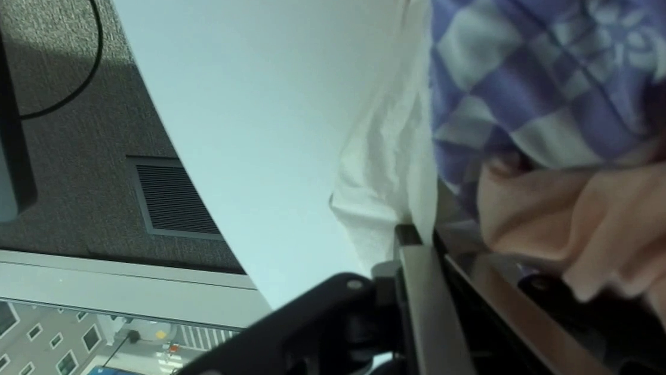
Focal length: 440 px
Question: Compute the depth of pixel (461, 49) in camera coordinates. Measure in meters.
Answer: 0.112

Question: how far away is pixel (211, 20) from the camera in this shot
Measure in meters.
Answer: 0.180

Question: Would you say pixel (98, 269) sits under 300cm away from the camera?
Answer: Yes

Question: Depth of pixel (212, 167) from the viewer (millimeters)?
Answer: 214

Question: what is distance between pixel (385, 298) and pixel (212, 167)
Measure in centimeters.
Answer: 12.5

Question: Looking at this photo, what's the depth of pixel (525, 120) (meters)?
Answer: 0.112

